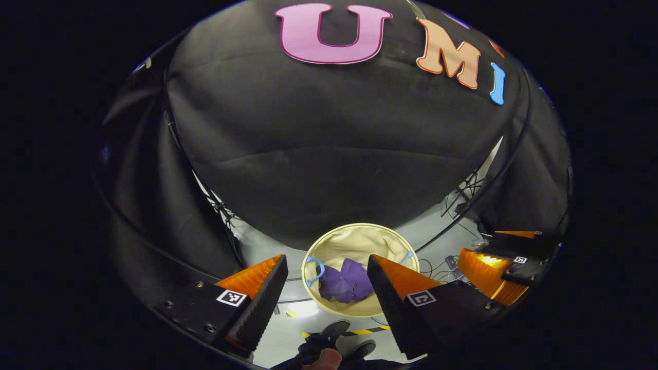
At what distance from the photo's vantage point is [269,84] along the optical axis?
6.69 inches

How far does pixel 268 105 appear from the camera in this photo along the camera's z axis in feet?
0.637

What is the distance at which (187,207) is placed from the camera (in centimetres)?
25.5

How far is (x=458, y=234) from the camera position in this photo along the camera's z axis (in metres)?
0.567

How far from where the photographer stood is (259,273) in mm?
97
